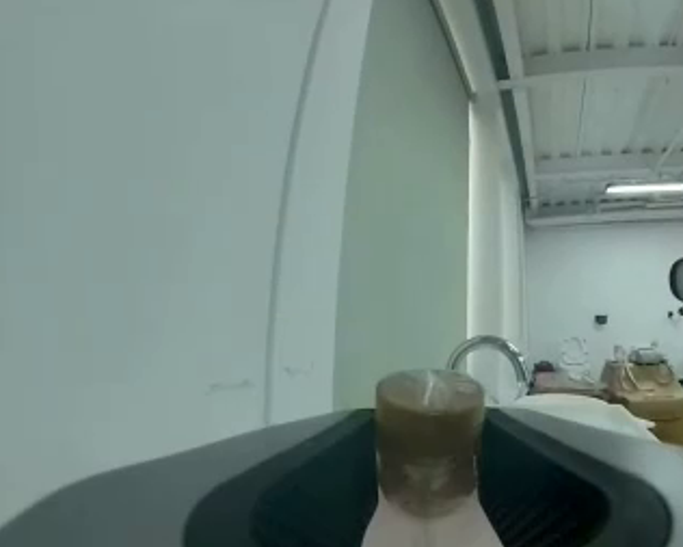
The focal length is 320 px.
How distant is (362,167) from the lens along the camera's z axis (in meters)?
0.777

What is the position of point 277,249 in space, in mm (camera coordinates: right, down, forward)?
(-58, -21, 303)

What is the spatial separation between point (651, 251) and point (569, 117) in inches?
133.90

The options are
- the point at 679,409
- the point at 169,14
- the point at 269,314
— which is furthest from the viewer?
the point at 679,409

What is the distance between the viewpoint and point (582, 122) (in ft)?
8.110

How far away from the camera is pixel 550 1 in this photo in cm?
131.4

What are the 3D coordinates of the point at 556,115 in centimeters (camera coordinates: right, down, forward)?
(202.2, -156.6, 247.6)

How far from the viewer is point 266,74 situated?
27.9 cm

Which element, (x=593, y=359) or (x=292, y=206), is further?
(x=593, y=359)

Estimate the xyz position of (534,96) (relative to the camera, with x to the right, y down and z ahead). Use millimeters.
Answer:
(1634, -1595, 2277)

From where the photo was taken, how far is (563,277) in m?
4.575

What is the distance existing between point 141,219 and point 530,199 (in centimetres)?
524.8

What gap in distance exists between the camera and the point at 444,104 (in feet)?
4.661

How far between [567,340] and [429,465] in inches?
224.73

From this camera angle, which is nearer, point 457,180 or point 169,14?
point 169,14

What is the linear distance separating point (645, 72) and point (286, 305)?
111.88 inches

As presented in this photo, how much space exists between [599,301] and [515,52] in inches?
177.20

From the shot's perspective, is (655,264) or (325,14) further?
(655,264)

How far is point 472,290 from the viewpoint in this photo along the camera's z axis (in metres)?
1.795

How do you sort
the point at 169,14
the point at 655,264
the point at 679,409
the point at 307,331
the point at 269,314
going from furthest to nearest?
the point at 655,264 > the point at 679,409 > the point at 307,331 > the point at 269,314 > the point at 169,14

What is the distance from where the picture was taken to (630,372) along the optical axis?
2068 mm

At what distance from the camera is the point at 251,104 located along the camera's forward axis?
10.58 inches

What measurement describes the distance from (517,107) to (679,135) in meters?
1.906
